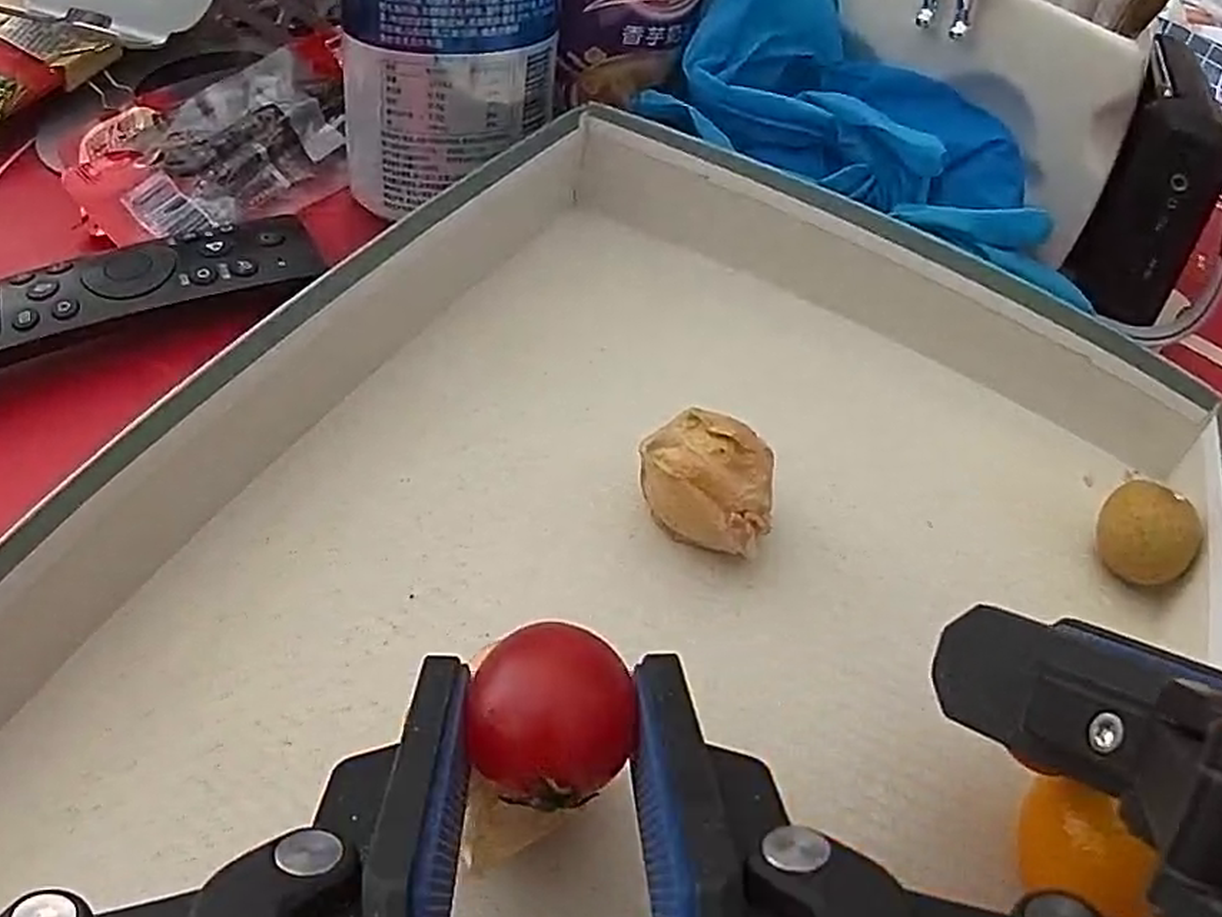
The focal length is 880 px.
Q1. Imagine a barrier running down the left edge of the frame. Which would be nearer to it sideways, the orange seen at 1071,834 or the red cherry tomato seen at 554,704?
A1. The red cherry tomato

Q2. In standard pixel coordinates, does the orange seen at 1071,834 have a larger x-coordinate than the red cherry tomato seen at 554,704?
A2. Yes

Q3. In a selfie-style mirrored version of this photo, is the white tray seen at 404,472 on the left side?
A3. No

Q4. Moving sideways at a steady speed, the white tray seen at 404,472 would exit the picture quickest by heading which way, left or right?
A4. Left

